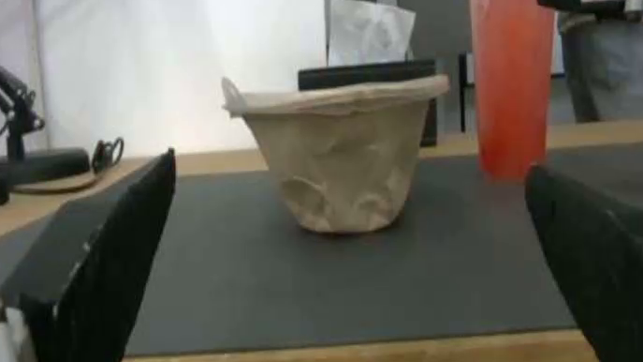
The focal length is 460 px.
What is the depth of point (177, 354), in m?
0.177
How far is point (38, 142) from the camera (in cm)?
84.2
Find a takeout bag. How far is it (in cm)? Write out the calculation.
Pixel: (337, 146)
Endpoints: (335, 88), (337, 232)
Apparent size = sqrt((337 - 335)^2 + (232 - 88)^2) = 144 px
Real size ≈ 8.2 cm
Depth = focal length * real size / apparent size = 460 * 8.2 / 144 = 26.2 cm
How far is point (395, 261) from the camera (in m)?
0.245
